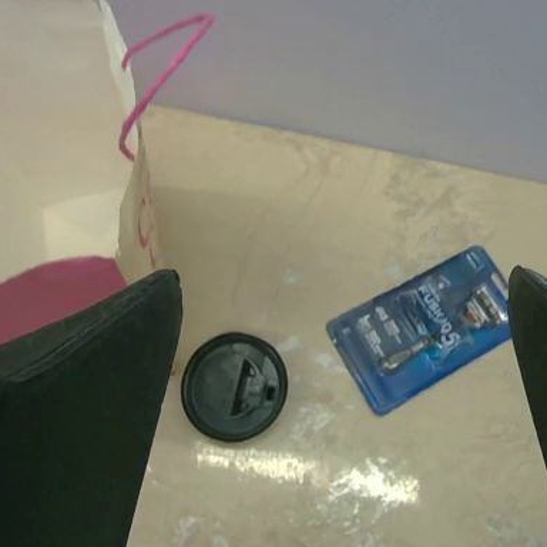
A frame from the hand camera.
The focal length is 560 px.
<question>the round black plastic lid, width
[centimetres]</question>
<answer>9.1cm</answer>
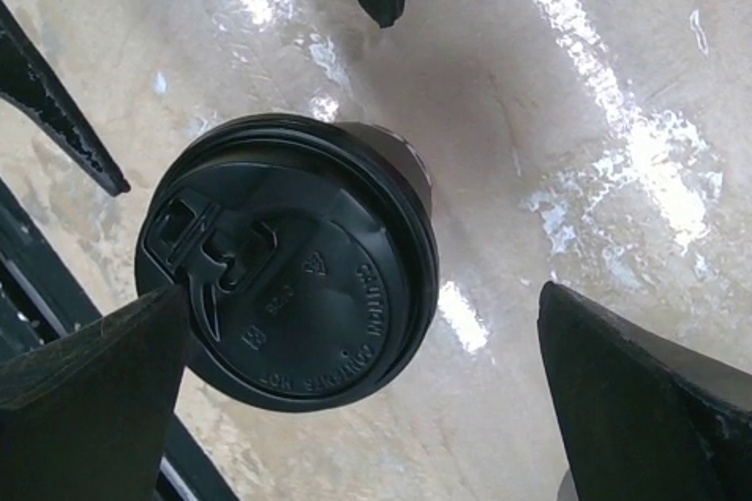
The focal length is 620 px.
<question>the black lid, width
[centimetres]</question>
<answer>8.4cm</answer>
